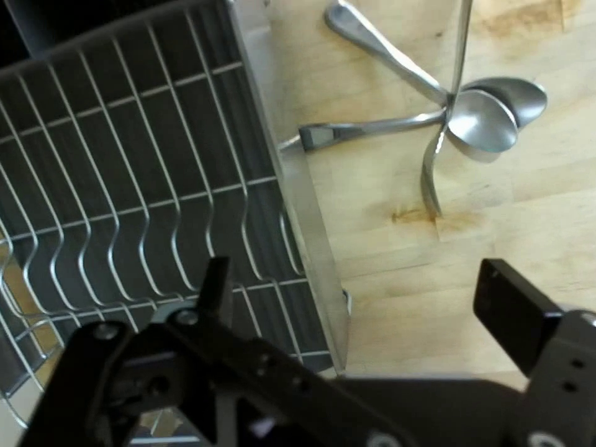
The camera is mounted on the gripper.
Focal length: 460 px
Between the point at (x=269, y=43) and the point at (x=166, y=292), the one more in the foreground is the point at (x=269, y=43).
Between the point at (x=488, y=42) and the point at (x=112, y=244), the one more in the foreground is the point at (x=488, y=42).
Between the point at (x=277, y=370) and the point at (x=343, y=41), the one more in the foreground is the point at (x=277, y=370).
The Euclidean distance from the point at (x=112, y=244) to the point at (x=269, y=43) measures 217 mm.
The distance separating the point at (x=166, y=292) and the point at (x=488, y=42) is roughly 325 mm.
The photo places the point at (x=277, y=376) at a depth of 87 mm.
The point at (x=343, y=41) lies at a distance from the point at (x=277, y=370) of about 310 mm.
